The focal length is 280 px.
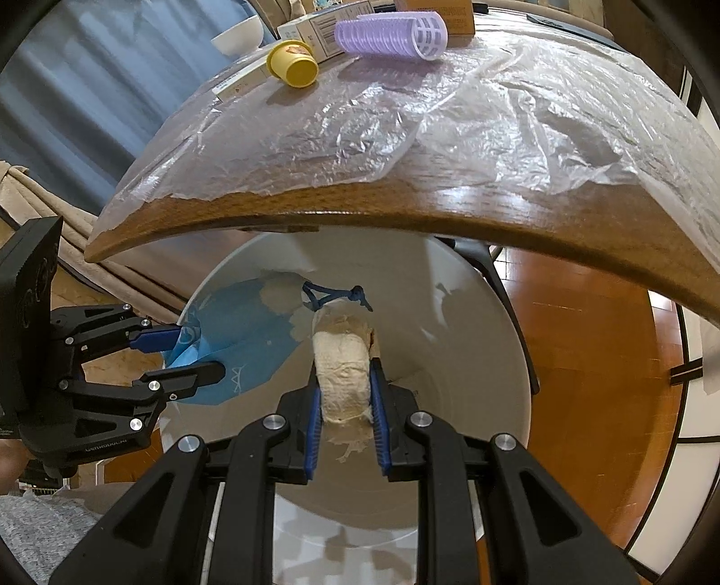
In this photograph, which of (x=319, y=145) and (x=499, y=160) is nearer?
(x=499, y=160)

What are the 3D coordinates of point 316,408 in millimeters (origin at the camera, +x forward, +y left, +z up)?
(89, 11, -36)

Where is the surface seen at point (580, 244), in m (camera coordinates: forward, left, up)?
(0.061, -0.071, 0.018)

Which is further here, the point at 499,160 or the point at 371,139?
the point at 371,139

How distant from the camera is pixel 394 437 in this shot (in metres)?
0.074

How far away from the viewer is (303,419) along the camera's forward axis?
83 millimetres

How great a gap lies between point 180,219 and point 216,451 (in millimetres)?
128

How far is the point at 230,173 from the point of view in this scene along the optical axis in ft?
0.438

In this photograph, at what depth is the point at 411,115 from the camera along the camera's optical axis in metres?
0.101

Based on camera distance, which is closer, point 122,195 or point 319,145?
point 319,145

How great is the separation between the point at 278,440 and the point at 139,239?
17.9 cm

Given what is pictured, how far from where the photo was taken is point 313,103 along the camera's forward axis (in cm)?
13.7

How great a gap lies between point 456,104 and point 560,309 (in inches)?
37.80

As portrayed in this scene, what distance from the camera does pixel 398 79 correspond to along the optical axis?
120mm

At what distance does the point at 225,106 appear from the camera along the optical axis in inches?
7.57

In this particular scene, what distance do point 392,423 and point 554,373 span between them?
0.930 meters

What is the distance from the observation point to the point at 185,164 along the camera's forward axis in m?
0.170

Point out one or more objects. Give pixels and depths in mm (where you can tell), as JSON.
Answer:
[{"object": "blue bag", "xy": [243, 341]}, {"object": "purple hair roller", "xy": [391, 33]}, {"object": "wooden table", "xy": [405, 211], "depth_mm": 85}, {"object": "yellow cup", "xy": [295, 62]}, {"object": "white bowl", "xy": [238, 33]}]
